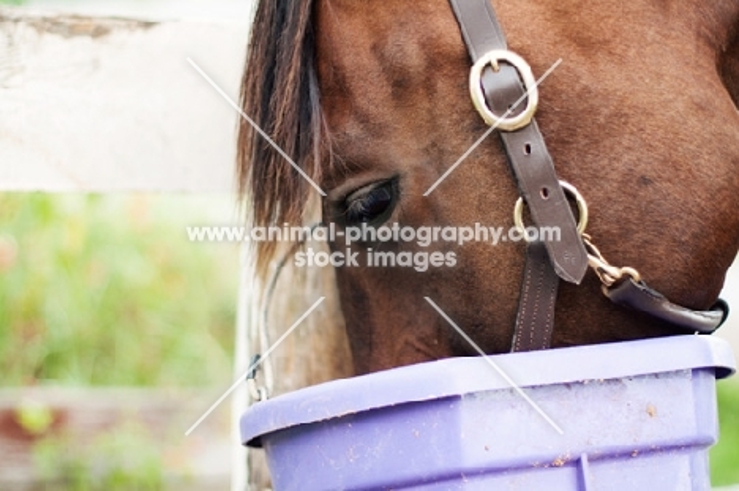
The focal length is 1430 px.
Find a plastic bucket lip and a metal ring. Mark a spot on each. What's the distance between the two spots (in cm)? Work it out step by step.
Plastic bucket lip: pixel (482, 379), depth ~ 85.2 cm
Metal ring: pixel (480, 93), depth ~ 97.2 cm
Difference across the image ~ 18.3 cm
Depth difference = 97.2 - 85.2 = 12.0 cm
Distance = sqrt(difference across the image**2 + depth difference**2) = sqrt(18.3**2 + 12.0**2) = 21.9 cm
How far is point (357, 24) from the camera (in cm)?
101.9
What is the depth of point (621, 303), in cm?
96.4
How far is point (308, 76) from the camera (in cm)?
102.7
